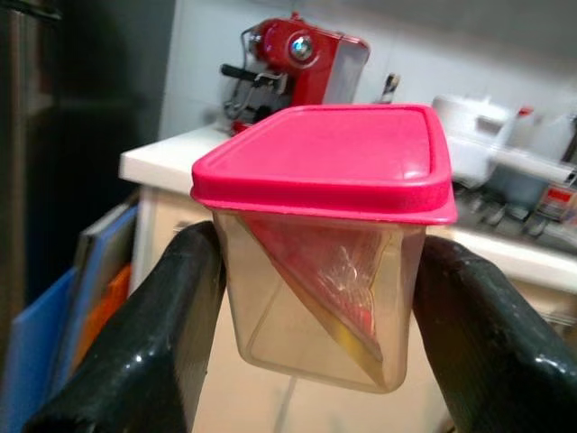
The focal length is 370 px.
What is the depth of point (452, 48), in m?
0.927
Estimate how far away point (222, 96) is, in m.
0.974
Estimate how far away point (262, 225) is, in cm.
8.8
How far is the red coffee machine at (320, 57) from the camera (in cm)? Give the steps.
True span ≈ 29.7 cm
Edge pixels: (237, 79), (367, 45)
Span in pixels = √((367 − 237)² + (79 − 45)²) = 134 px
Depth = focal length × true span ÷ span in pixels = 370 × 29.7 ÷ 134 = 82.0 cm
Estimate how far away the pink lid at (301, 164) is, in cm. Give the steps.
True span ≈ 5.9 cm
Edge pixels: (194, 164), (449, 164)
Span in pixels = 449 − 194 = 255 px
Depth = focal length × true span ÷ span in pixels = 370 × 5.9 ÷ 255 = 8.6 cm
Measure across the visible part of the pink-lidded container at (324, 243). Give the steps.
True span ≈ 10.3 cm
Edge pixels: (322, 105), (326, 381)
Span in pixels = √((326 − 322)² + (381 − 105)²) = 276 px
